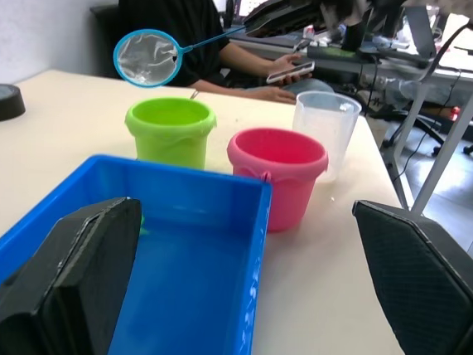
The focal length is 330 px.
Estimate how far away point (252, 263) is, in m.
0.227
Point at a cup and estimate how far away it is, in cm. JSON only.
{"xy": [326, 115], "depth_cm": 40.7}
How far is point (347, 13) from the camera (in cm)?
31.9
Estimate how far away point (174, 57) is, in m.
0.369
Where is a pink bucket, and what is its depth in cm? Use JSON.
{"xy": [299, 166], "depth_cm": 31.4}
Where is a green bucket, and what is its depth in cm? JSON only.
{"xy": [170, 128], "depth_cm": 36.1}
